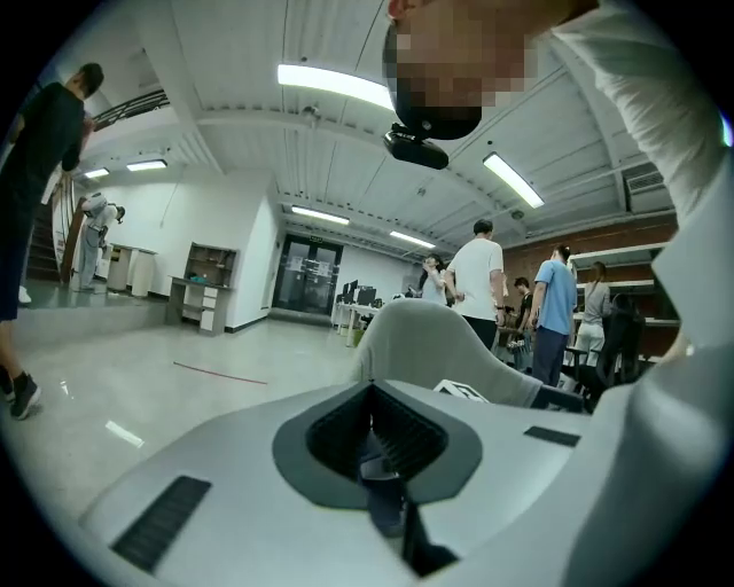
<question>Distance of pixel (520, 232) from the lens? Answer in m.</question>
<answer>2.76</answer>
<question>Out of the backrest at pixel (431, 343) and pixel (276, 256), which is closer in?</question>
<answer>backrest at pixel (431, 343)</answer>
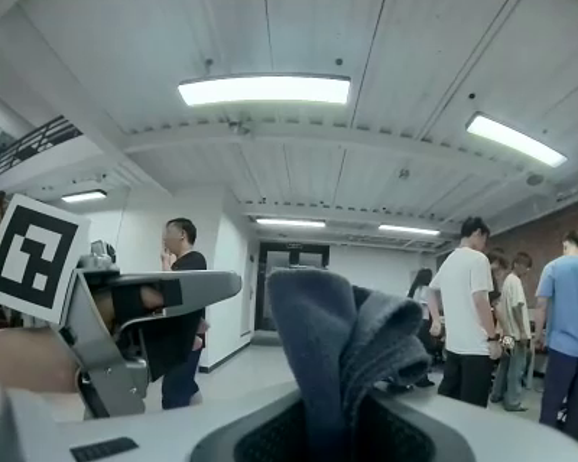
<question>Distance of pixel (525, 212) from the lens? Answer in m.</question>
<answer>2.43</answer>
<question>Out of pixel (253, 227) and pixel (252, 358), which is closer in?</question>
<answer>pixel (252, 358)</answer>
